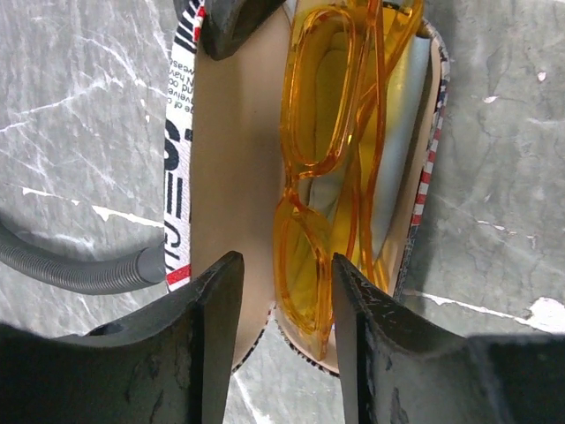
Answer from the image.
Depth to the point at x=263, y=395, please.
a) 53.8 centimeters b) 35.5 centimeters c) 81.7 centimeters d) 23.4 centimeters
d
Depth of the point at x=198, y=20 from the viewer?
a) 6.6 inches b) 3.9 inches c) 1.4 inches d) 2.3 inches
b
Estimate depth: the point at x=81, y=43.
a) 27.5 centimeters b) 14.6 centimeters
a
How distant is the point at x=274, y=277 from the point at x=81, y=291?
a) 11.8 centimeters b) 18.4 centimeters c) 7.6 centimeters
b
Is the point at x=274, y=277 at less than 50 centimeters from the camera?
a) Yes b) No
a
